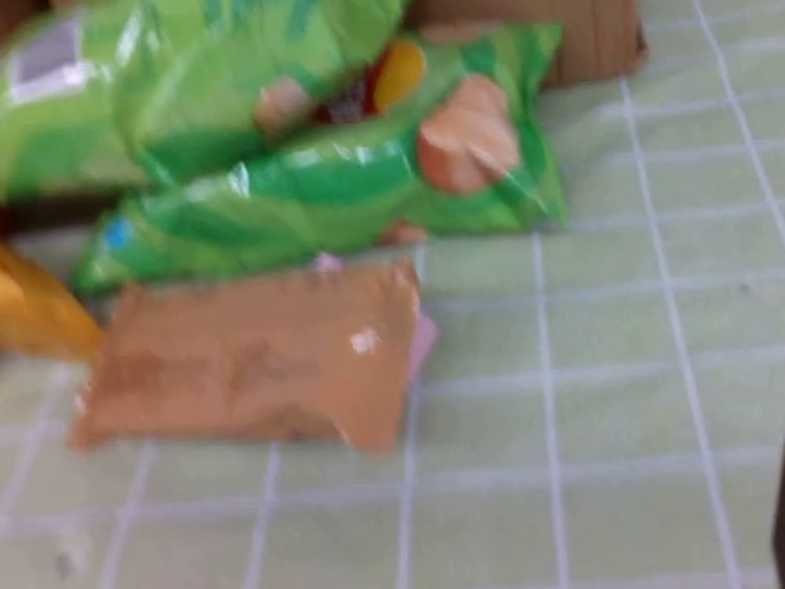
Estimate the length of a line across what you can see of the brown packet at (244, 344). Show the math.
True size ≈ 5.4 cm
Opposite edges: (244, 437), (245, 281)
Apparent size = √((245 − 244)² + (437 − 281)²) = 156 px
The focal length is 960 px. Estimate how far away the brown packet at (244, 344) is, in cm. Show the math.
Distance = focal length × true size / apparent size = 960 × 5.4 / 156 = 33.2 cm
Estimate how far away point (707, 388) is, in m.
0.327
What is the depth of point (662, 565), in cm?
28.2
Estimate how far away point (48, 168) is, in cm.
37.2
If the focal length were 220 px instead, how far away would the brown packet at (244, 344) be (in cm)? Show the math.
Distance = focal length × true size / apparent size = 220 × 5.4 / 156 = 7.6 cm
